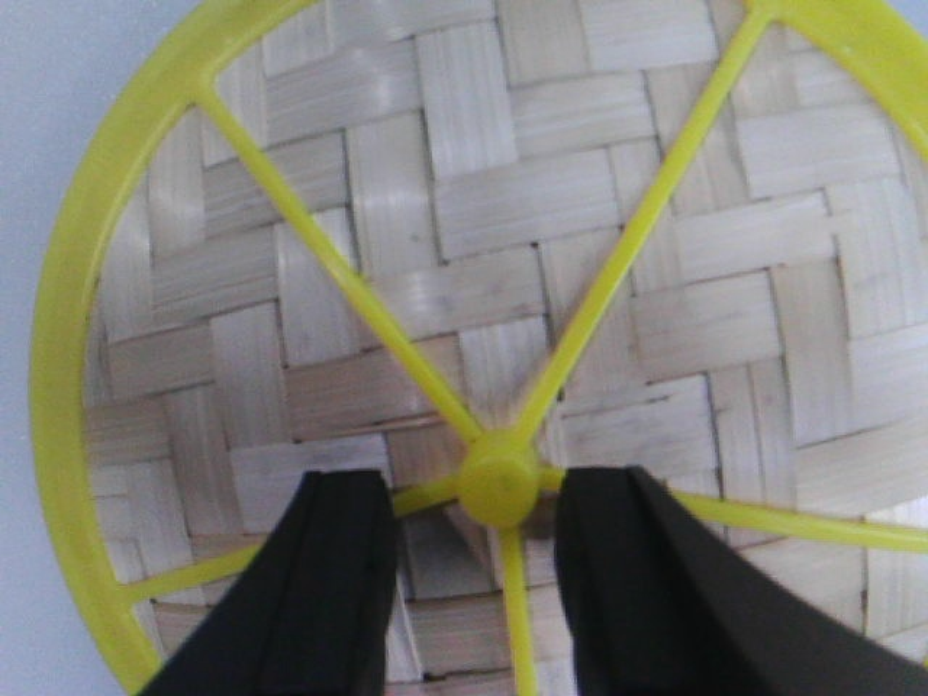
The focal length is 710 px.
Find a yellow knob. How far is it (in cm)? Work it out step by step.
Pixel: (500, 477)
Edge pixels: (480, 520), (519, 443)
Size in pixels = √((519 - 480)² + (520 - 443)²) = 86 px
Real size ≈ 1.5 cm
Distance from the camera = focal length × real size / size in pixels = 710 × 1.5 / 86 = 12.4 cm
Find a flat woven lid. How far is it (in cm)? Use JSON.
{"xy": [506, 261], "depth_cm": 13.4}
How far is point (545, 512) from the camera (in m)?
0.133
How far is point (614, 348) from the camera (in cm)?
13.2
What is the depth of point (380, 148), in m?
0.139
